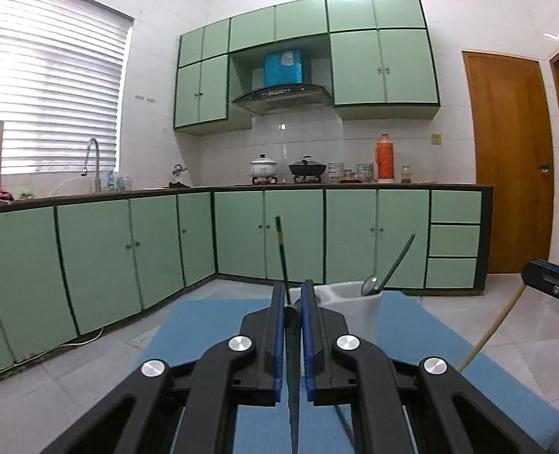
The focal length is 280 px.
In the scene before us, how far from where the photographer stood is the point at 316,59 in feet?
7.583

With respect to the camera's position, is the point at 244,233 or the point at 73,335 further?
the point at 244,233

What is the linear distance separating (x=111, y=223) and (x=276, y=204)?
3.842 ft

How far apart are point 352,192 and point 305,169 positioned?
0.473 metres

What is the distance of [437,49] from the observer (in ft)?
6.164

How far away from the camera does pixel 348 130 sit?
7.623 ft

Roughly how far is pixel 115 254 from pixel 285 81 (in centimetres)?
185.9

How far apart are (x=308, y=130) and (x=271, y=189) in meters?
0.768

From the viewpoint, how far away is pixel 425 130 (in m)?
2.070

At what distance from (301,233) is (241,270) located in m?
0.623

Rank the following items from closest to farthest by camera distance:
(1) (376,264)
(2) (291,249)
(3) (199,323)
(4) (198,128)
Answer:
(3) (199,323) → (1) (376,264) → (2) (291,249) → (4) (198,128)

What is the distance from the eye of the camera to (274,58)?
217.1 cm

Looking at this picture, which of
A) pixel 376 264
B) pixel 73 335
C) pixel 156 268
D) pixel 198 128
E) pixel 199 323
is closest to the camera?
pixel 199 323

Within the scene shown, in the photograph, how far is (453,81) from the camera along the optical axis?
1.887 metres

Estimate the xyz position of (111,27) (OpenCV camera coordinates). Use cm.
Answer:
(-142.1, -161.2, 158.5)

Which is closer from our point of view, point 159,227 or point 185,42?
point 159,227

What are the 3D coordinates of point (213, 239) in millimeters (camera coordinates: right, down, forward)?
(-554, 109, 2348)

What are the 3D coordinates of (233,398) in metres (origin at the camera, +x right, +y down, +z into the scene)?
(-0.013, 0.048, 0.068)

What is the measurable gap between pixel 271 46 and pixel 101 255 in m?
2.050

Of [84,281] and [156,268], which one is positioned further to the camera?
[156,268]

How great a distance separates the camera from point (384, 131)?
7.251 feet

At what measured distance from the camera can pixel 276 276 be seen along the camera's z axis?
2194mm

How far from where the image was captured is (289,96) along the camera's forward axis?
2.037 m
